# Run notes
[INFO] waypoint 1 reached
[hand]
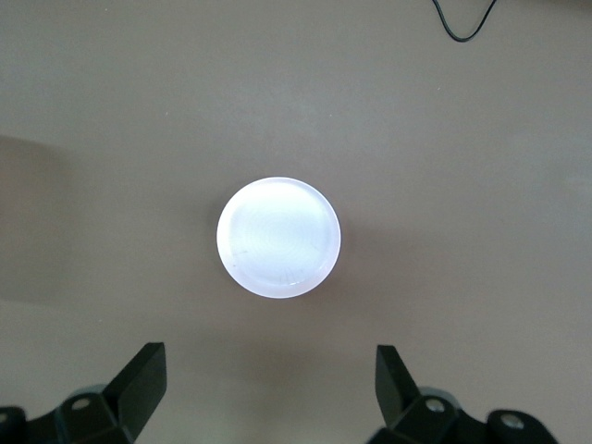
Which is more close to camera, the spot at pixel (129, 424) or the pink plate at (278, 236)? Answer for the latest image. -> The spot at pixel (129, 424)
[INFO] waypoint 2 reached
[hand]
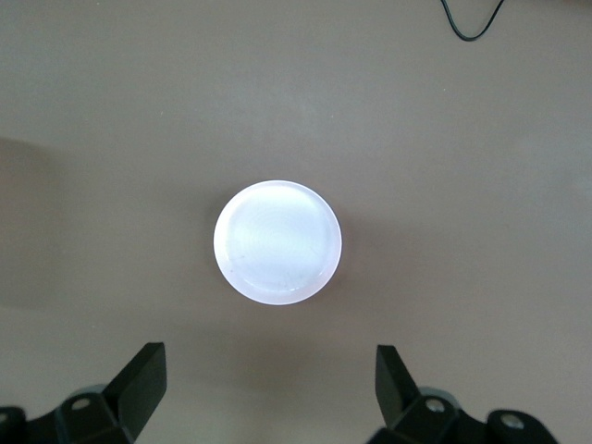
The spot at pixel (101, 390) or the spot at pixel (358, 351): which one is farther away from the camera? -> The spot at pixel (358, 351)
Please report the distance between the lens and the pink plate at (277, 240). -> About 20.8in
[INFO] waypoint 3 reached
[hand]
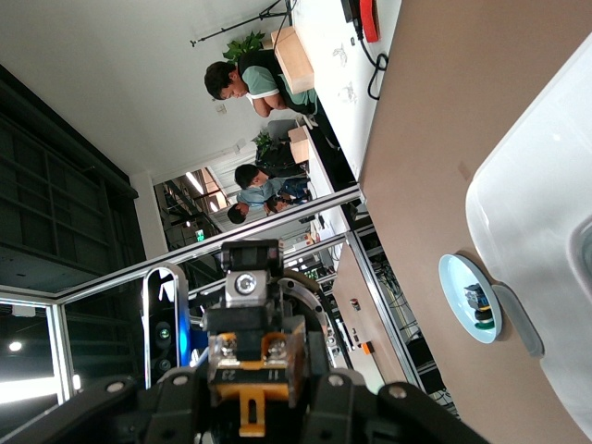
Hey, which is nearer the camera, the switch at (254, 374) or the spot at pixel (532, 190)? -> The switch at (254, 374)
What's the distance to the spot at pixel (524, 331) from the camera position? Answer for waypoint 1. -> About 22.4in
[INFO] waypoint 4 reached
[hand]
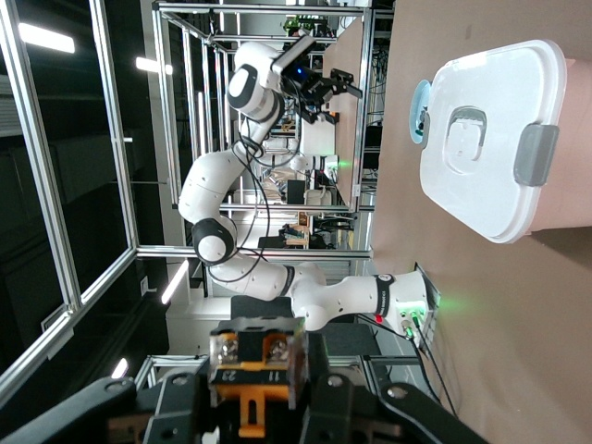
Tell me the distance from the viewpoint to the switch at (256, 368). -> About 4.4in
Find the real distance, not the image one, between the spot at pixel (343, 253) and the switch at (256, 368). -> About 71.2in
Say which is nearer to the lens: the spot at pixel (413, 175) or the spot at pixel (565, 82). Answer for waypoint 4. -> The spot at pixel (565, 82)
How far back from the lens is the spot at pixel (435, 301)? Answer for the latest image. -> About 39.2in
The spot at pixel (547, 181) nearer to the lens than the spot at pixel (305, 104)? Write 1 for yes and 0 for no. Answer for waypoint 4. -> 1
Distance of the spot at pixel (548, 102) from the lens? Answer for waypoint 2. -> About 19.6in
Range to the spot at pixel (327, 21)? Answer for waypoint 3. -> About 39.7in
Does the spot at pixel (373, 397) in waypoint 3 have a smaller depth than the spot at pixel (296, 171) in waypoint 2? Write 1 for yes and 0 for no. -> 1
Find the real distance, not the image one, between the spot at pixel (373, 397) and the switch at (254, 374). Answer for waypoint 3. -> About 1.5in
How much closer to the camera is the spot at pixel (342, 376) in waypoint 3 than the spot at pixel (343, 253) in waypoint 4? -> 70.0in
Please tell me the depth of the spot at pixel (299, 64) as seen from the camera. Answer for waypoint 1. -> About 20.1in
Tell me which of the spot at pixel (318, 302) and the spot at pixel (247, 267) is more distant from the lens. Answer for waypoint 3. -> The spot at pixel (318, 302)
